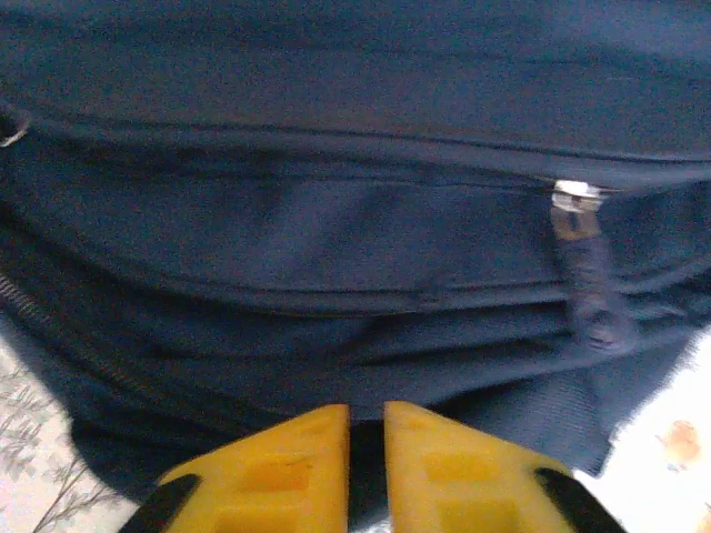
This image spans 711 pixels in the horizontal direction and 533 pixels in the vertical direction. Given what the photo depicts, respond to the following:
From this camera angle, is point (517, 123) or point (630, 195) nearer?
point (517, 123)

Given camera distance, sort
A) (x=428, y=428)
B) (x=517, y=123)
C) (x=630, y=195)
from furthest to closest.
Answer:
(x=630, y=195) > (x=517, y=123) > (x=428, y=428)

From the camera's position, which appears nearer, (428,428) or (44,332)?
(428,428)

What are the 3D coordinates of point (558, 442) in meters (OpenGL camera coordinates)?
(0.054, -0.048, -0.116)

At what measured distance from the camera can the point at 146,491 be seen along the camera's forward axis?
117 mm

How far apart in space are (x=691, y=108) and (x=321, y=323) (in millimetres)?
108

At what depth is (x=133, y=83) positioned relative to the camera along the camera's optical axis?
0.101 m

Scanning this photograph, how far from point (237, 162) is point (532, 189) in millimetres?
77

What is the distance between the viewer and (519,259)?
112 millimetres

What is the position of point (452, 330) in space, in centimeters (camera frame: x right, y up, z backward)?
(2.4, -1.6, -11.3)

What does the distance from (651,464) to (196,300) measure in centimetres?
18.1

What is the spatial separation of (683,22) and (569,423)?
10.8 centimetres

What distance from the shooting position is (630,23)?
0.107 meters

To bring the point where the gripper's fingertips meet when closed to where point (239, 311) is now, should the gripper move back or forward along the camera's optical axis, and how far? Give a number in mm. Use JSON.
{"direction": "forward", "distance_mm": 19}

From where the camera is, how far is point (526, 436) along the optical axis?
0.372 feet

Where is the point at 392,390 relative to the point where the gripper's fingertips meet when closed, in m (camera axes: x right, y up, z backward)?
(0.007, 0.003, -0.016)

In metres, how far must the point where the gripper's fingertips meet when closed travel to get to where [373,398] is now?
0.015

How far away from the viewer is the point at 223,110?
99 millimetres

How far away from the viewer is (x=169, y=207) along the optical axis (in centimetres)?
11.2

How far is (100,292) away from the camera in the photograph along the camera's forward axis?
113 mm

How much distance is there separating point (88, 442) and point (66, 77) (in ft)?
0.311

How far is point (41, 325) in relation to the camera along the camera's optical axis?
0.108m

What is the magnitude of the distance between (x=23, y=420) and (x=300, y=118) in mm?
149

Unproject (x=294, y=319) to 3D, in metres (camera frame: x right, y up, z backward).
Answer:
(-0.017, -0.014, -0.113)

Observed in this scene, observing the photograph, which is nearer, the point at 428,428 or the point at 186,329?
the point at 428,428

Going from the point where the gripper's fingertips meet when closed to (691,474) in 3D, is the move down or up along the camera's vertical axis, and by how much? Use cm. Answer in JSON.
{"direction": "down", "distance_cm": 4.7}

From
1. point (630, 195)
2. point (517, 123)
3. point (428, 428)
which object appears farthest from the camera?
point (630, 195)
